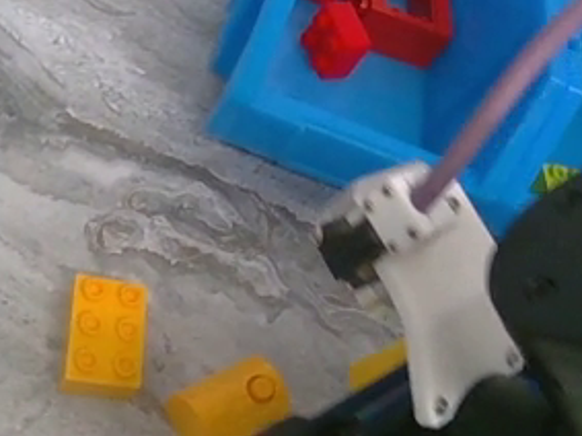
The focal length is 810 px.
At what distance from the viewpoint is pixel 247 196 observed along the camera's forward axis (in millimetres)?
426

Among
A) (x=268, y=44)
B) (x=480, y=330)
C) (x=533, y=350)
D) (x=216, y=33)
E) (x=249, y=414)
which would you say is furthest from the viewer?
(x=216, y=33)

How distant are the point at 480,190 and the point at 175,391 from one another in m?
0.19

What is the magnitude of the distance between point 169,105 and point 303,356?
150mm

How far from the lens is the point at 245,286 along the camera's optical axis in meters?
0.40

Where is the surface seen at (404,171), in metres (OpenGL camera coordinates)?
(0.035, 0.014, -0.259)

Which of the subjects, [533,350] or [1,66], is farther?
[1,66]

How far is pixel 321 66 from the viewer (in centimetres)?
48.0

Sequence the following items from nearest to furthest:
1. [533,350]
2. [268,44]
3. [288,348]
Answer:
1. [533,350]
2. [268,44]
3. [288,348]

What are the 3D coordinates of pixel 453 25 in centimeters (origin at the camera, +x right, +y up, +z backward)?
(10.0, 11.8, -51.5)

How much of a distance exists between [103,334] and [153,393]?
38 millimetres

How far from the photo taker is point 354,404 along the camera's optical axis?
244 mm

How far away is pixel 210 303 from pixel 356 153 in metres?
0.10

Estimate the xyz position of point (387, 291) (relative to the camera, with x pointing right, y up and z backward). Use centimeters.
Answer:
(2.9, -2.2, -24.5)

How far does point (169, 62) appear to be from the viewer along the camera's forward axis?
0.45 metres

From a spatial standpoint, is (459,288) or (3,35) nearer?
(459,288)

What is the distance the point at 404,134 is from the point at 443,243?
0.26 m

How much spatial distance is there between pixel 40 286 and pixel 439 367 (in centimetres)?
19.2

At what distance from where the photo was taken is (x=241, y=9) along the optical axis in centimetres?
40.5

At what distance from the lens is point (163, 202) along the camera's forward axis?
0.40 m

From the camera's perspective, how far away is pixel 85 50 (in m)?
0.42

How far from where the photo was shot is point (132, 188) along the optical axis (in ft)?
1.30

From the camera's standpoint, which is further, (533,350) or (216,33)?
(216,33)
